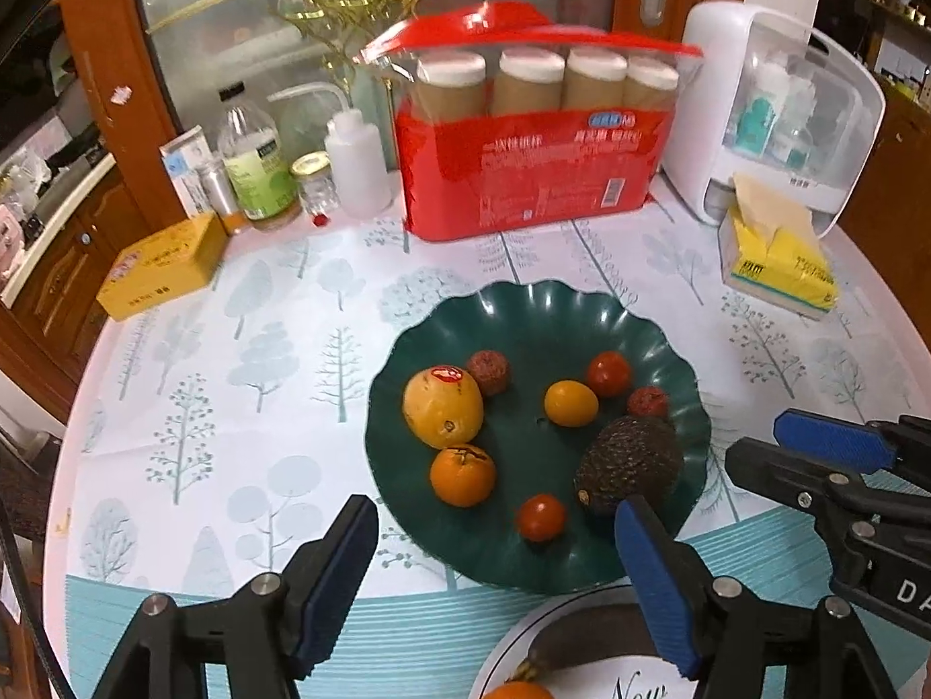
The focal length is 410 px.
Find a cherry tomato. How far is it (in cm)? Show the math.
Pixel: (608, 373)
Opposite edges: (609, 351), (609, 397)
Size in the image = 397 - 351 = 46 px
Actual size: about 3.3 cm
Distance = focal length * actual size / size in the image = 410 * 3.3 / 46 = 29.4 cm
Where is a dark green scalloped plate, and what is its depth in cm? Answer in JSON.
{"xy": [548, 327], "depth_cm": 33.3}
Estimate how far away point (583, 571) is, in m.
0.228
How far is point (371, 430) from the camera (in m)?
0.270
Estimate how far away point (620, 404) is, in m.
0.299
